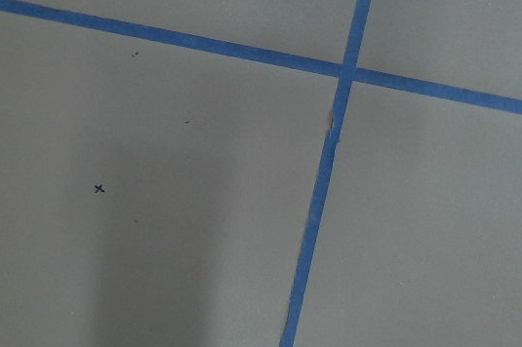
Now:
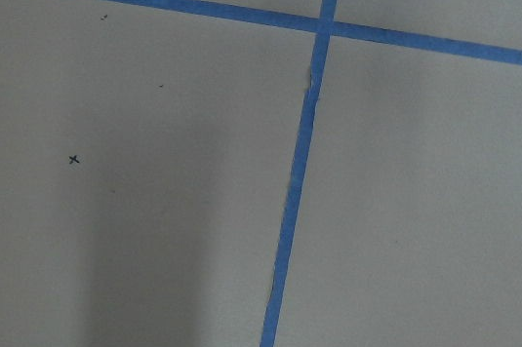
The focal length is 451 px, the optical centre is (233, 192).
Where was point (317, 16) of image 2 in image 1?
[340, 62]
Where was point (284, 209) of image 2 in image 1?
[301, 245]
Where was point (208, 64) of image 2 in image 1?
[233, 103]
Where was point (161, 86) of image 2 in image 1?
[187, 122]
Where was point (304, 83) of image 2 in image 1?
[326, 125]
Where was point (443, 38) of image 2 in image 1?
[461, 88]
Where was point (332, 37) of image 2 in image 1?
[354, 83]
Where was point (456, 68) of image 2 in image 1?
[472, 117]
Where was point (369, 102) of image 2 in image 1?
[387, 146]
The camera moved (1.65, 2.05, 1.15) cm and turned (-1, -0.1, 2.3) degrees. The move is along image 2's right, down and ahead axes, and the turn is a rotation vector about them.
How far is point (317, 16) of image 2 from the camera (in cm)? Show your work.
Same point in image 1: (340, 62)
Lens distortion: small
Without the rotation = (340, 62) rotated by (1, 0.1, -2.3) degrees = (336, 49)
Parallax in y = 49 - 16 = 33 px
Pixels from centre = 49 - 192 = -143 px
Depth = (focal length * move down - pixels from centre * move ahead) / parallax = (451 * 2.05 - (-143) * 1.15) / 33 = (924.55 - (-164.45)) / 33 = 1089 / 33 = 33.0 cm
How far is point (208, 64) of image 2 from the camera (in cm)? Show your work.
Same point in image 1: (233, 103)
Lens distortion: small
Without the rotation = (233, 103) rotated by (1, 0.1, -2.3) degrees = (230, 95)
Parallax in y = 95 - 64 = 31 px
Pixels from centre = 95 - 192 = -97 px
Depth = (focal length * move down - pixels from centre * move ahead) / parallax = (451 * 2.05 - (-97) * 1.15) / 31 = (924.55 - (-111.55)) / 31 = 1036.1 / 31 = 33.4 cm
